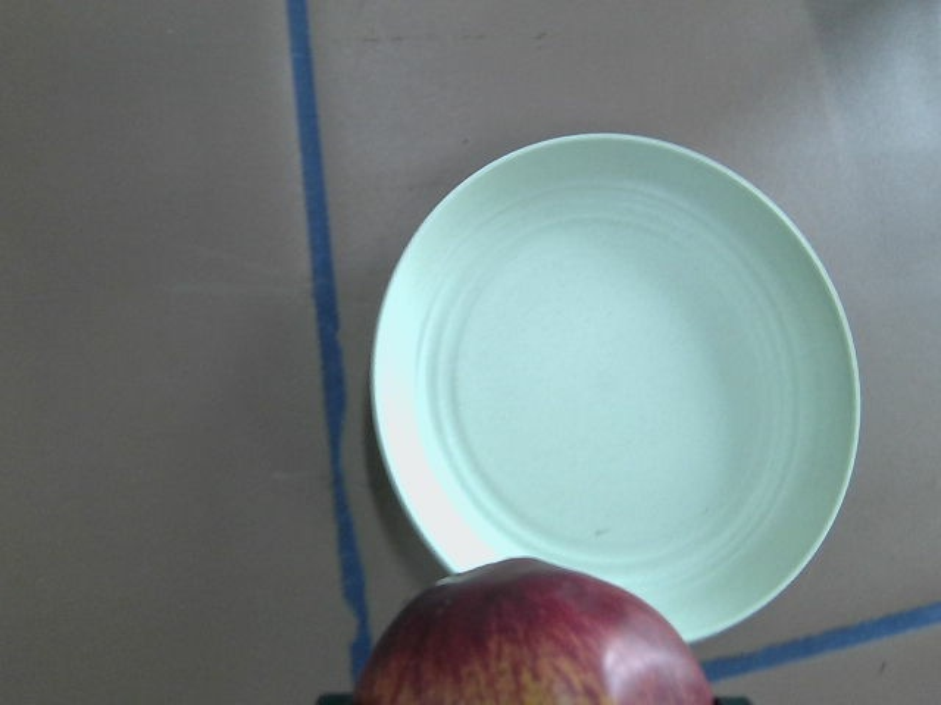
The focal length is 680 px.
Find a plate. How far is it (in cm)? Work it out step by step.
Pixel: (618, 381)
Edges: (381, 305), (857, 443)
Size in the image = sqrt((857 - 381)^2 + (443 - 305)^2) = 496 px
Actual size: about 23.0 cm
Distance from the camera = focal length * actual size / size in the image = 680 * 23.0 / 496 = 31.5 cm
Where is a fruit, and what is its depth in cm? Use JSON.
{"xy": [537, 639], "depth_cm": 13.9}
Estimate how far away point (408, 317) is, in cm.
29.8
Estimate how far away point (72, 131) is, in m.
0.313
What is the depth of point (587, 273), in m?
0.333
